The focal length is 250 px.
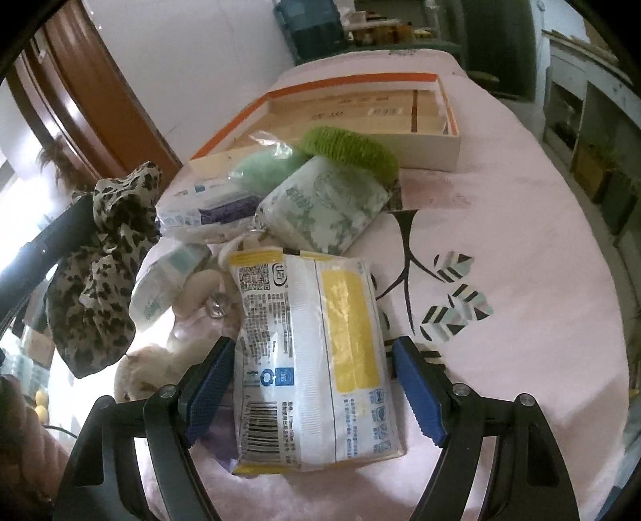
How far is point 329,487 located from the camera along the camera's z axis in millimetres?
85

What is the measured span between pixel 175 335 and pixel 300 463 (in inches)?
3.97

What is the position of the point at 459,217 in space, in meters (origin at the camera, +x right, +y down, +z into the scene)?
(0.098, -0.039, 0.146)

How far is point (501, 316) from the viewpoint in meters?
0.10

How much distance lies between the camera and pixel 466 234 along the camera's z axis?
0.14m

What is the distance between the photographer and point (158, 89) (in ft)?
0.87

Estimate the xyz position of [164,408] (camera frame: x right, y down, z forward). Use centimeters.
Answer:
(-5.0, 4.4, 6.1)

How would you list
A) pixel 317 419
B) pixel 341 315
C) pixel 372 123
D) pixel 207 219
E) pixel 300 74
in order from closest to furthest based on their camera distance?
pixel 317 419 < pixel 341 315 < pixel 207 219 < pixel 372 123 < pixel 300 74

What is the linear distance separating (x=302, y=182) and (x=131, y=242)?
0.314 feet

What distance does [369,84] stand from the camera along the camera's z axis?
0.29 meters

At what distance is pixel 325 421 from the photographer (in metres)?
0.09

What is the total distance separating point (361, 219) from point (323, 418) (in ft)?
0.38

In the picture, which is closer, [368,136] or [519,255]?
[519,255]

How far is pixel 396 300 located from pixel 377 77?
1.152 ft

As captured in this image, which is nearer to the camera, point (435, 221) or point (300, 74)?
point (435, 221)

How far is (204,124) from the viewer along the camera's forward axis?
395mm

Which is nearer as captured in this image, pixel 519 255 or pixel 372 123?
pixel 519 255

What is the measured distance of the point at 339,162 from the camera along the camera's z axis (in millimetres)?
139

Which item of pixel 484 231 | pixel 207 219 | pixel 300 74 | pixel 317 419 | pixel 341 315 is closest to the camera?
pixel 317 419

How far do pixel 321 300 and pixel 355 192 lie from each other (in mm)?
75

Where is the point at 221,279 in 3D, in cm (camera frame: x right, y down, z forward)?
(-5.7, 0.3, 14.1)

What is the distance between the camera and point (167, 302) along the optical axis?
0.12m

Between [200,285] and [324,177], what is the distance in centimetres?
9.7
